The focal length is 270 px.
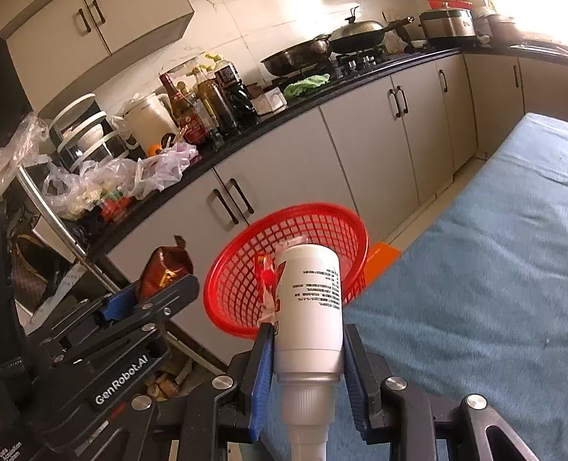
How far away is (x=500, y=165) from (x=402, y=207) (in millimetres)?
960

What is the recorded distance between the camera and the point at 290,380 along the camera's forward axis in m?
0.092

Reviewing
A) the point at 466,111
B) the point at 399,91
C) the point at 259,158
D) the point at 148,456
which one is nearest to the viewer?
the point at 148,456

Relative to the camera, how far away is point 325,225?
0.369 m

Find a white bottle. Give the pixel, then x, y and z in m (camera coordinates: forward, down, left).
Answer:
(310, 309), at (0.105, 0.032, -0.010)

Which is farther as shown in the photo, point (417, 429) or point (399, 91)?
point (399, 91)

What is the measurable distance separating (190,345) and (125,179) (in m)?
0.617

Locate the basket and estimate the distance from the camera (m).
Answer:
[239, 283], 0.379 m

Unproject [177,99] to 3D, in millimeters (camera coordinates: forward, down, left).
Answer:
(748, -425, 344)

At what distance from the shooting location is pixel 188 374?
1029 mm

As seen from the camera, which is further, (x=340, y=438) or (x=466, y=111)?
(x=466, y=111)

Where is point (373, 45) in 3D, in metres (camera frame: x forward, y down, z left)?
(1.052, -0.923, -0.407)

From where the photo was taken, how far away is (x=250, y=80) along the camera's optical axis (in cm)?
117.4

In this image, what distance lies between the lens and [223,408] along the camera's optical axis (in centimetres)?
6.8

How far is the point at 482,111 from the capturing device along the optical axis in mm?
1218

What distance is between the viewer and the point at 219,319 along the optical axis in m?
0.269

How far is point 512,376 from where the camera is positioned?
111 millimetres

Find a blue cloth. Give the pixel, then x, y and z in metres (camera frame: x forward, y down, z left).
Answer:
[530,287], at (0.149, 0.040, -0.200)

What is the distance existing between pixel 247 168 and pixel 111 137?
0.573m

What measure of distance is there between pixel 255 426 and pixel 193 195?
0.715 metres
